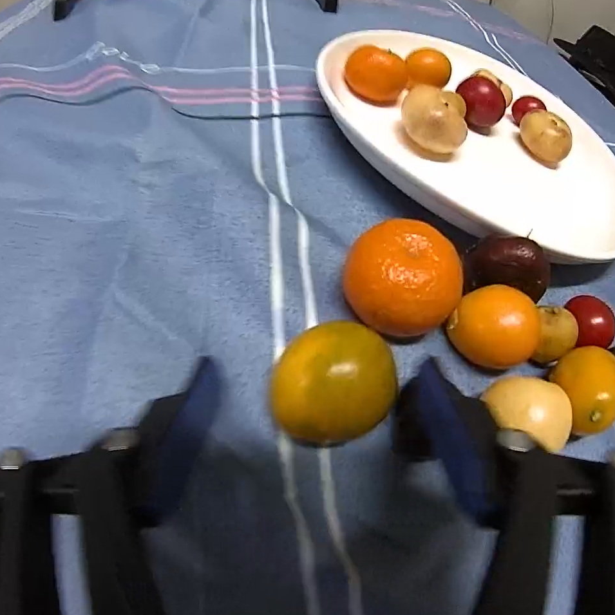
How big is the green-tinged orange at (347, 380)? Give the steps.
Real size: about 4.0 cm
Edge pixels: (269, 396), (396, 371)
Apparent size = sqrt((396 - 269)^2 + (396 - 371)^2) = 129 px
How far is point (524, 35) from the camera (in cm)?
50.7
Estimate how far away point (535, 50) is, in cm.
47.2
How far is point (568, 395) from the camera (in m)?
0.13
